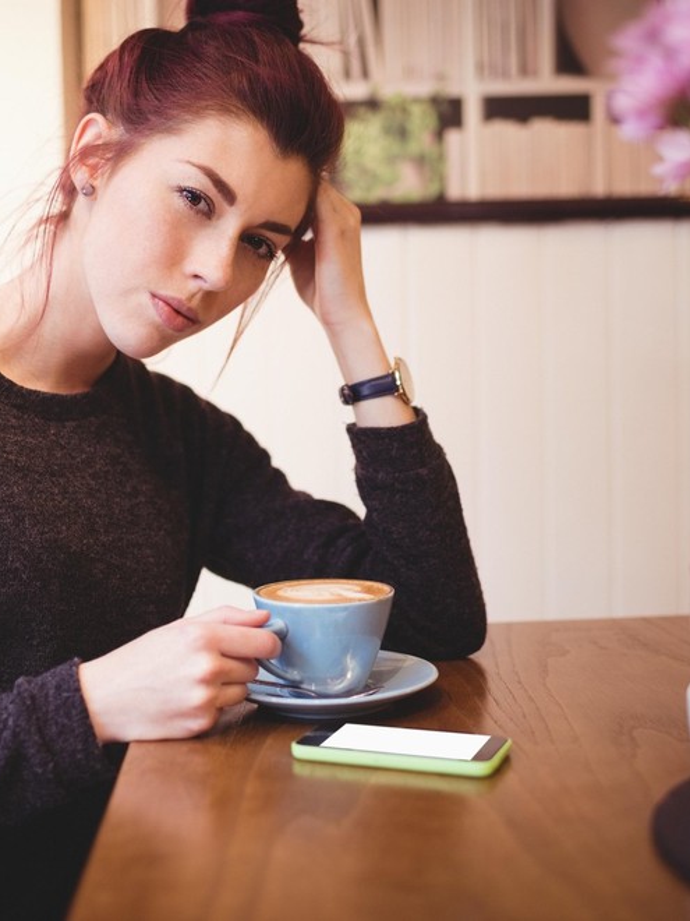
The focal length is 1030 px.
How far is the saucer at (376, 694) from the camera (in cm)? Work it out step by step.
Opposite edges: (252, 703), (437, 669)
Real size across the line of sight: about 14.4 cm
Size in pixels = sqrt((437 - 252)^2 + (703 - 669)^2) = 188 px
Distance from the camera = focal length * real size / size in pixels = 1030 * 14.4 / 188 = 78.9 cm
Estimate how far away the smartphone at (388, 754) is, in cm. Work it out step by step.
Opposite edges: (295, 741), (505, 760)
Real size across the line of sight: about 14.0 cm
Size in pixels = sqrt((505 - 295)^2 + (760 - 741)^2) = 211 px
Distance from the camera = focal length * real size / size in pixels = 1030 * 14.0 / 211 = 68.3 cm
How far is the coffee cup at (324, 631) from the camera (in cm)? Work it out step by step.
Opposite edges: (254, 604), (392, 604)
Real size across the line of sight: about 10.6 cm
Size in pixels = 392 - 254 = 138 px
Distance from the camera = focal length * real size / size in pixels = 1030 * 10.6 / 138 = 79.1 cm
